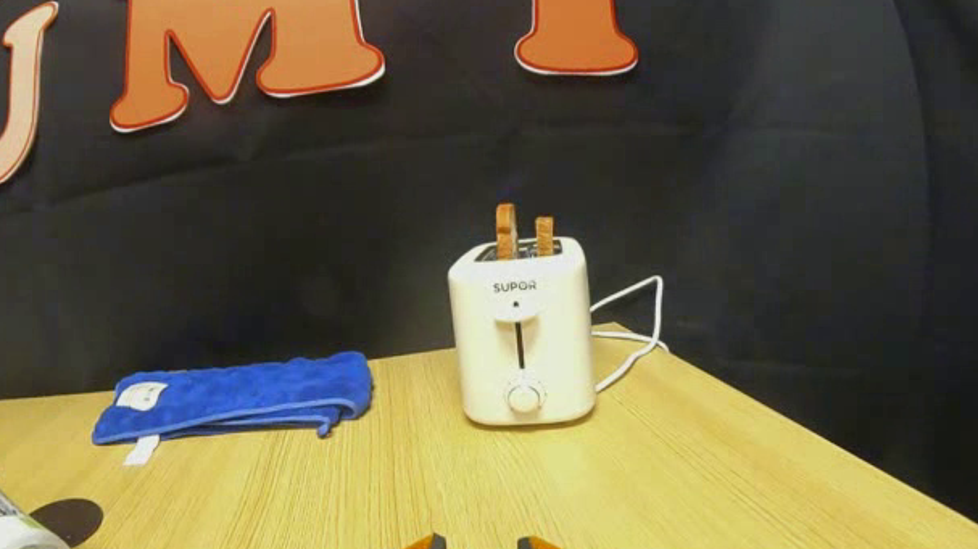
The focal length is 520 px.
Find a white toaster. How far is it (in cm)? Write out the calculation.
Location: (516, 297)
Opposite edges: (455, 339), (588, 327)
Size in pixels = √((588 - 455)² + (339 - 327)²) = 134 px
Actual size ≈ 11.8 cm
Depth = focal length × actual size / size in pixels = 520 × 11.8 / 134 = 45.8 cm
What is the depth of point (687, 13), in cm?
56.1
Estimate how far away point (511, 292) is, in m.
0.429
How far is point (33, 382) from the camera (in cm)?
62.5
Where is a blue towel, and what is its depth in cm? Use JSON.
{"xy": [310, 393], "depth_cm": 54.3}
